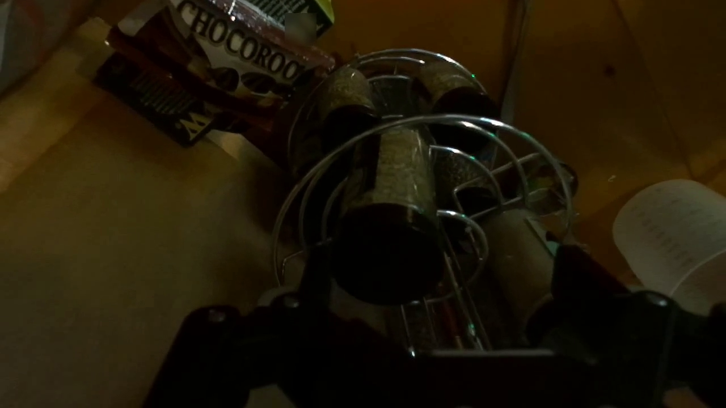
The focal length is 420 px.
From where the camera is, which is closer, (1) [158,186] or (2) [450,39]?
(1) [158,186]

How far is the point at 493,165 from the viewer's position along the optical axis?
0.859ft

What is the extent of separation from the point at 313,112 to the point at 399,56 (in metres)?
0.090

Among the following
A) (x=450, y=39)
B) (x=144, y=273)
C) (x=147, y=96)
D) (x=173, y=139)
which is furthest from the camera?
(x=450, y=39)

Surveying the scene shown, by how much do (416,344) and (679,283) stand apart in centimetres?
26.0

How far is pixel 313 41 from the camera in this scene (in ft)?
0.828

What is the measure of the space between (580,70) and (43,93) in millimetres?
391

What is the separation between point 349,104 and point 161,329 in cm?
17.0

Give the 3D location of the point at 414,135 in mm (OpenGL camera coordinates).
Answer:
(27, 39, -227)

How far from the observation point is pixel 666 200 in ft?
1.361

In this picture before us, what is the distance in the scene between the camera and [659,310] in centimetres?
11.1

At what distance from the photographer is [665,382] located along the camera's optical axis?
0.265 feet

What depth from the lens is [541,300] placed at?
206 millimetres

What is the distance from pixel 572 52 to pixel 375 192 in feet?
0.898

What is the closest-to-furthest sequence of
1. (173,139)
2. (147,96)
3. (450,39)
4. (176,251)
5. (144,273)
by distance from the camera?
(144,273), (176,251), (147,96), (173,139), (450,39)

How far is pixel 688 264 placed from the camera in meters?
0.360

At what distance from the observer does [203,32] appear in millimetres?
206

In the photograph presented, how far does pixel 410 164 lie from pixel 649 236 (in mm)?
331

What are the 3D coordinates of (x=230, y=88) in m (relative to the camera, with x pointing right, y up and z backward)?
(-0.076, 0.067, -0.235)

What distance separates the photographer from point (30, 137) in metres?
0.203

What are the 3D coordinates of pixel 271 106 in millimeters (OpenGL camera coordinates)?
(-59, 63, -260)

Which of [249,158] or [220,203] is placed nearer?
[220,203]

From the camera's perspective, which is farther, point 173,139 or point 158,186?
point 173,139
